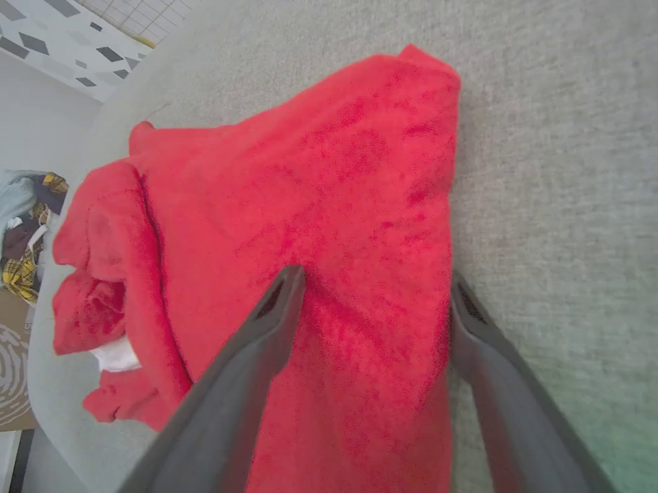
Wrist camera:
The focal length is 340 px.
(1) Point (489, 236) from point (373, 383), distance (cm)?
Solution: about 5.4 cm
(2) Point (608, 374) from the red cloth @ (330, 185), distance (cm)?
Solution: about 8.7 cm
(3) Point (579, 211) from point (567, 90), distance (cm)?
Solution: about 3.3 cm
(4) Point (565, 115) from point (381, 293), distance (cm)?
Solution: about 6.8 cm
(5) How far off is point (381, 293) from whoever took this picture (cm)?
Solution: about 9.9 cm
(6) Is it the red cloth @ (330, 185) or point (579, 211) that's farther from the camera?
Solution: the red cloth @ (330, 185)
